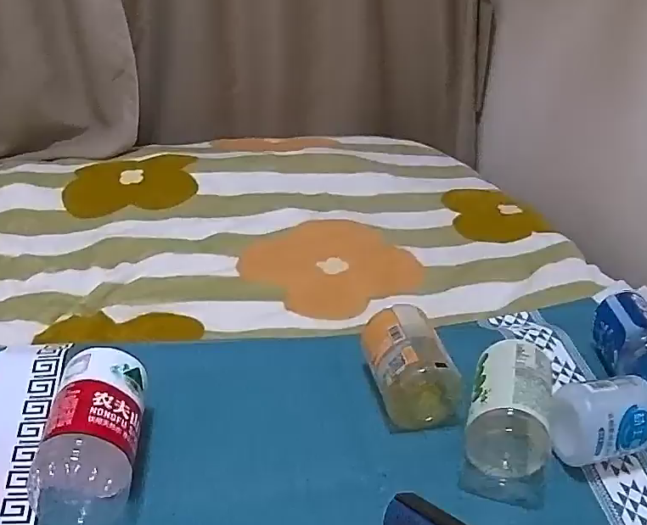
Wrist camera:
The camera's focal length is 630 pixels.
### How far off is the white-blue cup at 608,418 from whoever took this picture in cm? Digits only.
40.3

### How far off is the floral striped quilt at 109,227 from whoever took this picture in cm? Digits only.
105.4

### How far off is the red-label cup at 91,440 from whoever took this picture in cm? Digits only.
34.1

